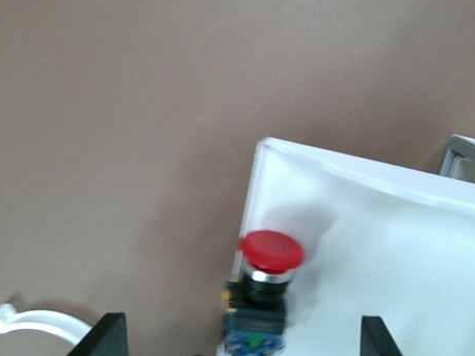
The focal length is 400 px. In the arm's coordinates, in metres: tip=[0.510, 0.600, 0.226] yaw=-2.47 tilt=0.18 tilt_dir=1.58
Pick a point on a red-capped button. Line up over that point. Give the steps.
Red-capped button: pixel (272, 251)
Spot straight below the gripper: (268, 249)
Gap right in the picture ~ 0.003 m
Gap up in the picture ~ -0.001 m
Picture right, in the arm's axes = (cos(yaw), sin(yaw)) = (cos(-2.47), sin(-2.47)) = (-0.783, -0.622)
Picture up, in the arm's axes = (-sin(yaw), cos(yaw)) = (0.622, -0.783)
Move = gap right * picture right + gap up * picture up = 0.003 * (-0.783, -0.622) + (-0.001) * (0.622, -0.783) = (-0.003, -0.001) m
Target = tip + move = (0.510, 0.600) + (-0.003, -0.001) = (0.507, 0.599) m
Distance to move = sqrt((-0.003)**2 + (-0.001)**2) = 0.003 m
Lined up to begin with (within 0.02 m)? 0.003 < 0.02, so yes
